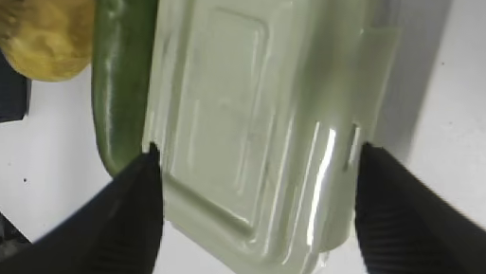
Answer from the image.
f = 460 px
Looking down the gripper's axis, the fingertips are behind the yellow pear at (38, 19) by 18 cm.
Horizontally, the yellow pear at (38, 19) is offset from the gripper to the left.
